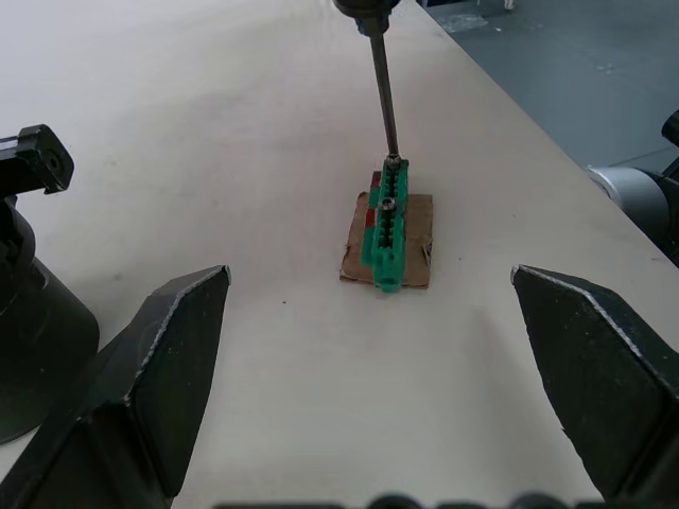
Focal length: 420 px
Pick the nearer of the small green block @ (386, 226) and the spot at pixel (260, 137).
the small green block @ (386, 226)
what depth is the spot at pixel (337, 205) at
15.6 cm
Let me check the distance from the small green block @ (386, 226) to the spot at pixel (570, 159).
8.2 cm
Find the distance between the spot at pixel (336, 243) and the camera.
14.3 cm
